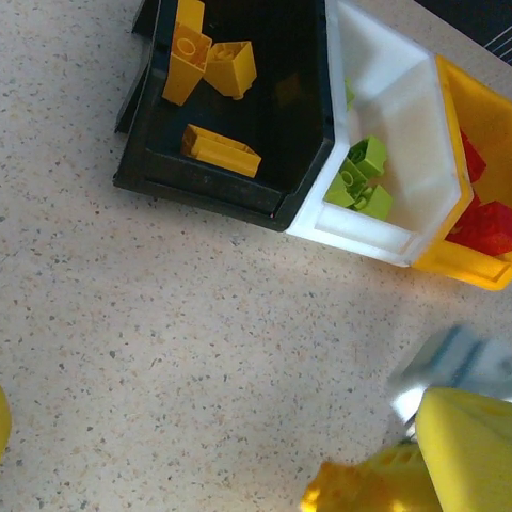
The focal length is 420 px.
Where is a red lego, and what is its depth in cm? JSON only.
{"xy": [489, 228], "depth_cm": 34.4}
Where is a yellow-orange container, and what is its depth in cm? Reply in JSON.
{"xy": [486, 116], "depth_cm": 40.6}
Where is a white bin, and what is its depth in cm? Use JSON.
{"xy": [399, 107], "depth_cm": 36.2}
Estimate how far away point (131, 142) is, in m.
0.22
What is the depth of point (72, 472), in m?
0.21
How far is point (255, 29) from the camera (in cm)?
32.9
